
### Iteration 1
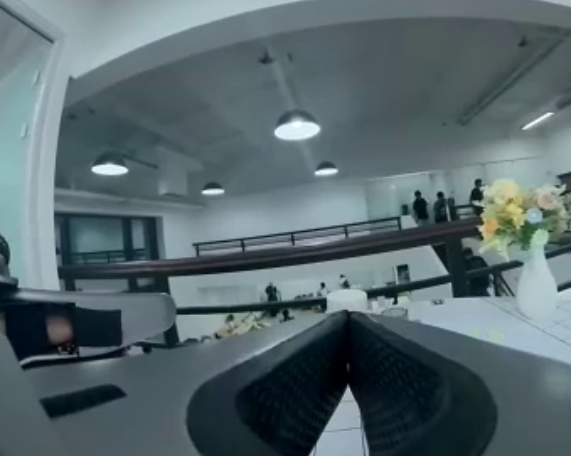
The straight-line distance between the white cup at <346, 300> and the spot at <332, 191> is 520 cm.
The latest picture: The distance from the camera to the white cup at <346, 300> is 48 cm.
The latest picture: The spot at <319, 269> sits 624 cm from the camera.

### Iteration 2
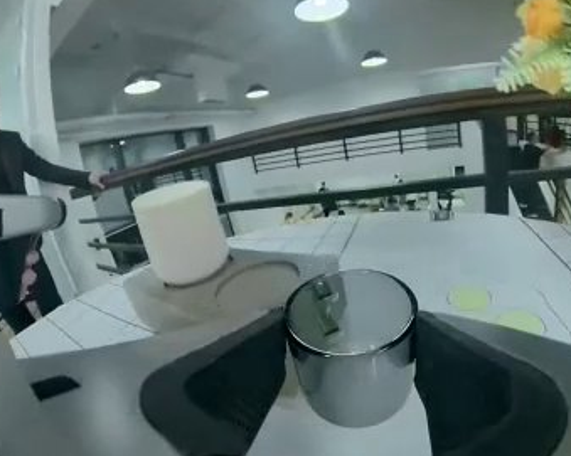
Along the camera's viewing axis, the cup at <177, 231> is 24 cm out.
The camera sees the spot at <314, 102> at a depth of 538 cm.
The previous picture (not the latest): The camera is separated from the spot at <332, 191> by 551 cm.
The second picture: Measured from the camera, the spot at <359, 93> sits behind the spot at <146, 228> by 467 cm.

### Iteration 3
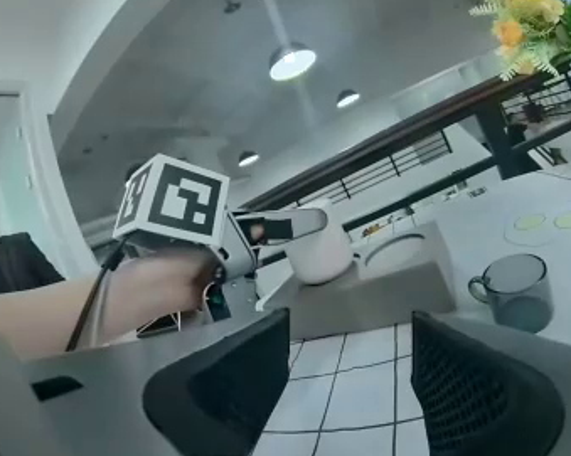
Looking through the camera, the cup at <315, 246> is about 31 cm away.
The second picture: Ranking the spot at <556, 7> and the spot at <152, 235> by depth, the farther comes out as the spot at <152, 235>.
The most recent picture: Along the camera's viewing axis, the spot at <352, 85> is 477 cm out.
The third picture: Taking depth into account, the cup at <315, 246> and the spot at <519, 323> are 22 cm apart.
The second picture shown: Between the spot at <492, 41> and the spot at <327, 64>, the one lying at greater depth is the spot at <327, 64>.
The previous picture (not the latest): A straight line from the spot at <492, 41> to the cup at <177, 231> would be 582 cm long.
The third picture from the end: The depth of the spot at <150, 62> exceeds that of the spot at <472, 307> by 74 cm.
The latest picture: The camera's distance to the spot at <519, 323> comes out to 15 cm.
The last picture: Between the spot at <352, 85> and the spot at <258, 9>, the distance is 291 cm.
